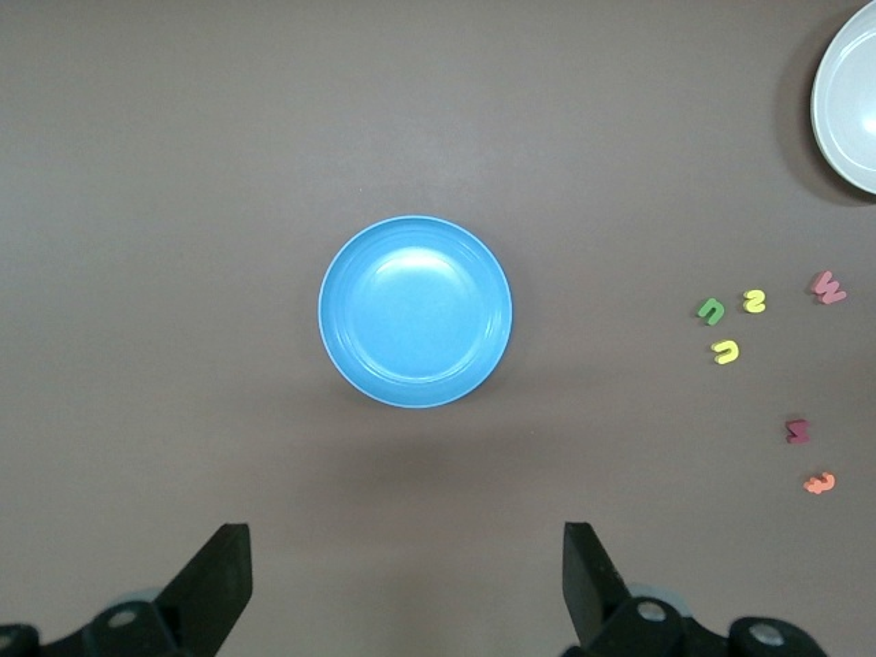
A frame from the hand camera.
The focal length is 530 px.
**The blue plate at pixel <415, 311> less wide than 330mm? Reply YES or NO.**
YES

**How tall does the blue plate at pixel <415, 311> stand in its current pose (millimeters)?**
21

